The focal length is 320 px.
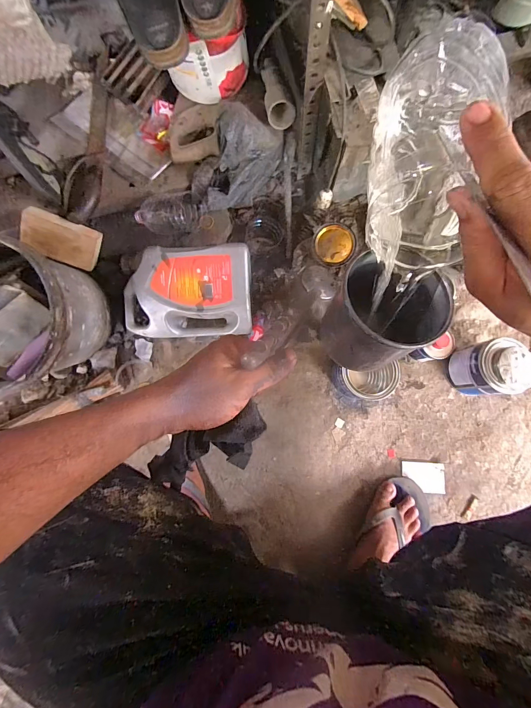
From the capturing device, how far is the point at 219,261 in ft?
2.147

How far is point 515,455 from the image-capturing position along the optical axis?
0.686 metres

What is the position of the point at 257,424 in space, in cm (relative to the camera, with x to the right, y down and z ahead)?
(-0.6, 6.4, 30.5)

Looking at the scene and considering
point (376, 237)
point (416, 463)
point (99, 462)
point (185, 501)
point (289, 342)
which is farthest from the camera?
point (416, 463)

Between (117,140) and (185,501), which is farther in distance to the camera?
(117,140)

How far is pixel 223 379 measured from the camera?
0.915 feet

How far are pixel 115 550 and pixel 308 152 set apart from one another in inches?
29.49

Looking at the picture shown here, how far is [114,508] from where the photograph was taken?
1.067 ft

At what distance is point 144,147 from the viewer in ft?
2.315

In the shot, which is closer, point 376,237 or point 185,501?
point 376,237

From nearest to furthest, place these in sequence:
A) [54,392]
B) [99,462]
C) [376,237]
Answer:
[376,237]
[99,462]
[54,392]

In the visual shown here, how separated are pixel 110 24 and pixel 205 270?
66.1 cm

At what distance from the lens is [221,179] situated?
0.689 metres

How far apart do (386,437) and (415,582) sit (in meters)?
0.365

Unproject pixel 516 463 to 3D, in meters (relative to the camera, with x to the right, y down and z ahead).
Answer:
(0.551, 0.235, 0.683)

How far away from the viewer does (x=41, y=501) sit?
240mm

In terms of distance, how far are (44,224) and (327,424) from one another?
0.738 m

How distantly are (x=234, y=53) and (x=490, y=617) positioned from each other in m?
0.889

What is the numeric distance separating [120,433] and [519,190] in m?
0.291

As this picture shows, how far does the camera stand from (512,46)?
55.2 cm

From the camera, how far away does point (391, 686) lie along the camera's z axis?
9.21 inches

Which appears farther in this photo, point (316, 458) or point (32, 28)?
point (316, 458)

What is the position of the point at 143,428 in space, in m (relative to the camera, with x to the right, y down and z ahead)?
(-0.096, 0.057, 0.263)
